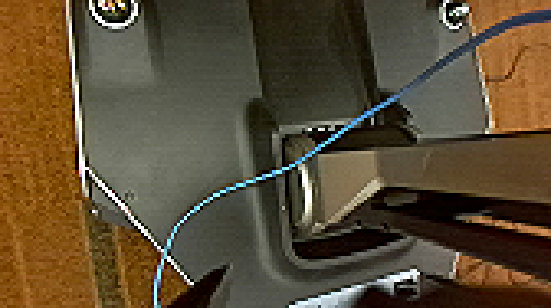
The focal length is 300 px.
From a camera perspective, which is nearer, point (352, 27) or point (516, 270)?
point (516, 270)

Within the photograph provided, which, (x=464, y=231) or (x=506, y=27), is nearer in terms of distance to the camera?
(x=506, y=27)

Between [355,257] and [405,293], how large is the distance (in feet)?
0.428

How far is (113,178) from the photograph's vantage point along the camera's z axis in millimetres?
349

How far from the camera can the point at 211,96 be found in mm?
389

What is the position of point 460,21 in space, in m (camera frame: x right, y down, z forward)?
(0.327, -0.235, 0.525)

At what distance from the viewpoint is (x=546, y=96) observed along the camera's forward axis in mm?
1033

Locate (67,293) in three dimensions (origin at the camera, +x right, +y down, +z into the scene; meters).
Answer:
(-0.423, 0.284, 0.606)

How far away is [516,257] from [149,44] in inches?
16.15

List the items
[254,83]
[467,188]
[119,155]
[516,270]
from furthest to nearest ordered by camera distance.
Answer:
[254,83] → [119,155] → [467,188] → [516,270]

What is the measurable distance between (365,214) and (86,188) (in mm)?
311

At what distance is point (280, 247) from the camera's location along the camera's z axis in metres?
0.373

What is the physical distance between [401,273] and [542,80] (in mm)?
1032

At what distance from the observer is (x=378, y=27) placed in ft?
1.587

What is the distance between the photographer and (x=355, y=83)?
488 millimetres

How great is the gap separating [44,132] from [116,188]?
37.2 cm

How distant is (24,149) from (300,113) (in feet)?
1.790

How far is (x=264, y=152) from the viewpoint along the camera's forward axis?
36.7 cm

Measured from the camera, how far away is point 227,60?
40.2 centimetres

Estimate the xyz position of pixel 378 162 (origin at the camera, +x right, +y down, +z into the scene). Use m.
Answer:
(0.083, 0.006, 0.239)

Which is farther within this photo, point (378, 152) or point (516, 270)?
point (378, 152)

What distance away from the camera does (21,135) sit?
1.902 ft

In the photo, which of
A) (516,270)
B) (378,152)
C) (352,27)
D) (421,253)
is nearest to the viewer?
(516,270)
